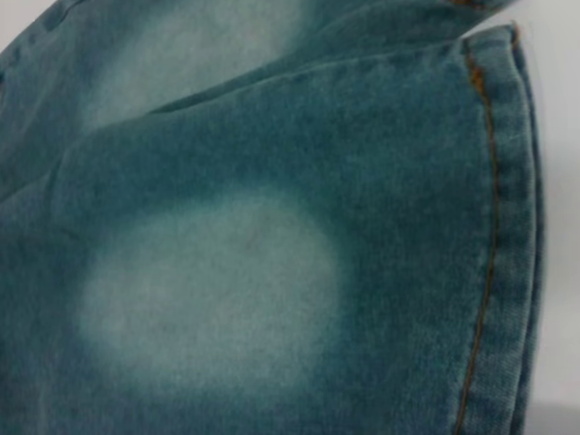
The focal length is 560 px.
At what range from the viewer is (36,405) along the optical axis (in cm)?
34.0

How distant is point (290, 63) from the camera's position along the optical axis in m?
0.26

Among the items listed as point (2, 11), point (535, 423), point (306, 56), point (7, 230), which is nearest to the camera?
point (535, 423)

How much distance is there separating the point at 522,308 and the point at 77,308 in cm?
25.0

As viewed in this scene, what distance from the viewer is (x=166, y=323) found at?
0.29m

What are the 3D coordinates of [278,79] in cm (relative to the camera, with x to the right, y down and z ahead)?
(-0.5, -6.0, 24.9)

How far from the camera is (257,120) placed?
0.25 metres

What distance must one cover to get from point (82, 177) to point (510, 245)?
22.8cm

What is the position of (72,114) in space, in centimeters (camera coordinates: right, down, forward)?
(-14.2, -6.7, 37.5)

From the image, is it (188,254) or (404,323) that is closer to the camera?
(404,323)

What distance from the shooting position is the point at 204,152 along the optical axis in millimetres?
273

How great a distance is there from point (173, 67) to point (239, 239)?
11.8 cm

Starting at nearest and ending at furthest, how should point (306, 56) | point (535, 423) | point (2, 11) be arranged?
point (535, 423), point (306, 56), point (2, 11)

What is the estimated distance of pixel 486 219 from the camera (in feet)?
0.65

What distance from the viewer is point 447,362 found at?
0.650 feet

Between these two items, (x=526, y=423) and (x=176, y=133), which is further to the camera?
(x=176, y=133)

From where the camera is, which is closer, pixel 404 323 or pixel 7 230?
pixel 404 323

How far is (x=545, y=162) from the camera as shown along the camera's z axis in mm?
193

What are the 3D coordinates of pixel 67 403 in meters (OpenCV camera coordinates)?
(-0.125, 0.105, 0.323)

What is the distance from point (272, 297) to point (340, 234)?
44mm

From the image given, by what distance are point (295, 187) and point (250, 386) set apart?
90 millimetres

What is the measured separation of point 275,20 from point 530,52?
0.13 m

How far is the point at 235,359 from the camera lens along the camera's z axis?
0.844ft
